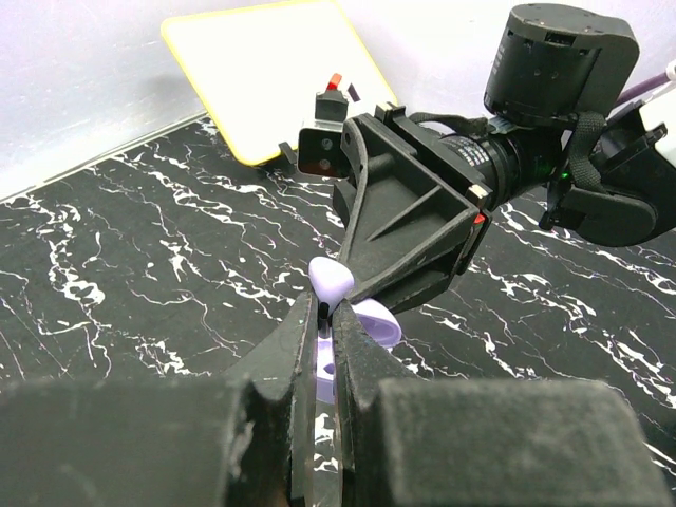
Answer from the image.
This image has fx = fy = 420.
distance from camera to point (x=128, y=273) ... 40.2 cm
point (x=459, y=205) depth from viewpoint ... 20.6 cm
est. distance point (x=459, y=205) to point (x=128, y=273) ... 33.0 cm
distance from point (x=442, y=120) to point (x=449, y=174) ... 4.9 cm
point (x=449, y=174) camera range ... 22.5 cm
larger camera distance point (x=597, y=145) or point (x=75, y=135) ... Point (x=75, y=135)
